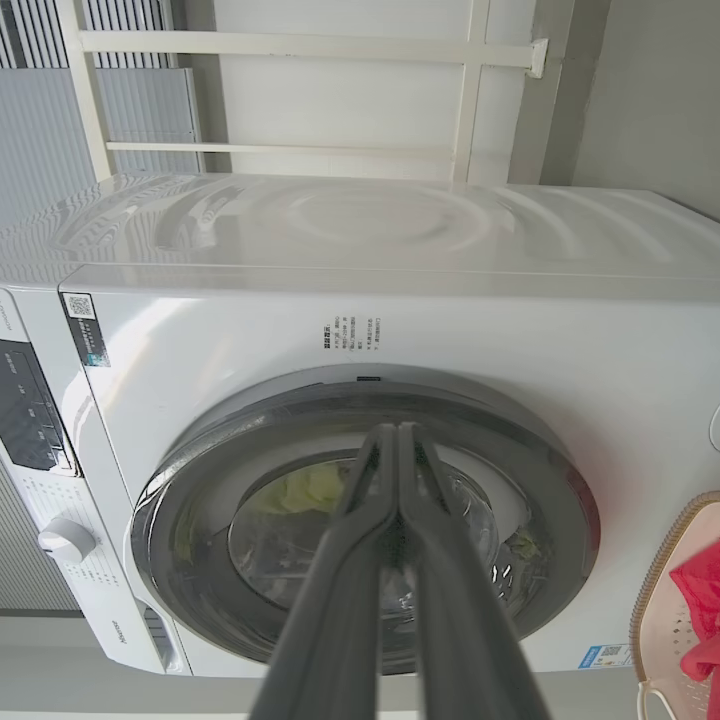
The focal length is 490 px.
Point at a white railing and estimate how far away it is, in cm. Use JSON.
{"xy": [469, 53], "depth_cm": 90.0}
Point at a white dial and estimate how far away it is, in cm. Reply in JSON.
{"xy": [65, 538], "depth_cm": 48.7}
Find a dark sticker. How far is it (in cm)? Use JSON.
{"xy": [78, 303], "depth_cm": 35.5}
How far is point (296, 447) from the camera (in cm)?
39.5
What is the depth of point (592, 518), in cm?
42.4
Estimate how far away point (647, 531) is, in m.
0.510
